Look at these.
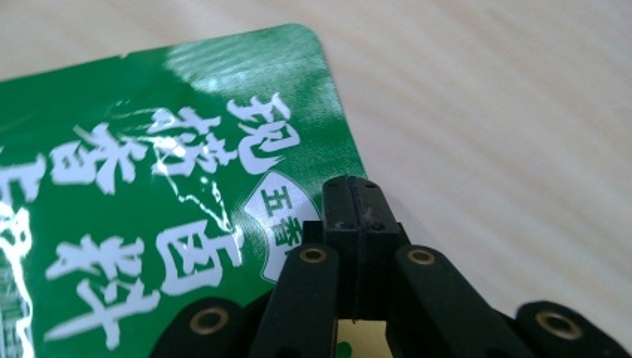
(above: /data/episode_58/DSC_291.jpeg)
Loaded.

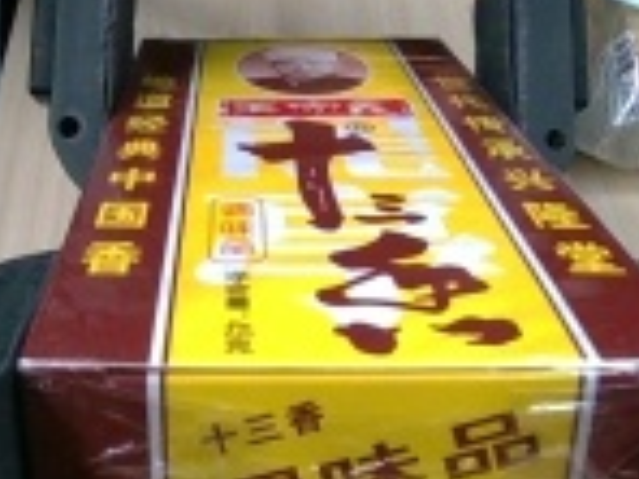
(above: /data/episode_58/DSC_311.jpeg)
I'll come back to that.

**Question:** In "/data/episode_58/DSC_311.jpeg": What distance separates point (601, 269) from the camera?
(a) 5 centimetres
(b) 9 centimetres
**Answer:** (b) 9 centimetres

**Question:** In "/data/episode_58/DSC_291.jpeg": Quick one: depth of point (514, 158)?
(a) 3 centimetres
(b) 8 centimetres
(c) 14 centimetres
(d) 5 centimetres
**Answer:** (c) 14 centimetres

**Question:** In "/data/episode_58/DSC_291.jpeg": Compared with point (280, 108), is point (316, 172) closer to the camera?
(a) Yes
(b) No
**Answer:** (a) Yes

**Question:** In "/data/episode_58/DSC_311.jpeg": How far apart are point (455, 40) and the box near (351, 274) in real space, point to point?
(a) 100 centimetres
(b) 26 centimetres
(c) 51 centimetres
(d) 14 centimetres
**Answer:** (b) 26 centimetres

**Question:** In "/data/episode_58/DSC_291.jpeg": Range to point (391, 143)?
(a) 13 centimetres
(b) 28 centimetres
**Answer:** (a) 13 centimetres

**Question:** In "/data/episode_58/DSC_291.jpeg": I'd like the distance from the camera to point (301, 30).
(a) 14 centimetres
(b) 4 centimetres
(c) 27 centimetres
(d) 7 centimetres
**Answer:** (a) 14 centimetres

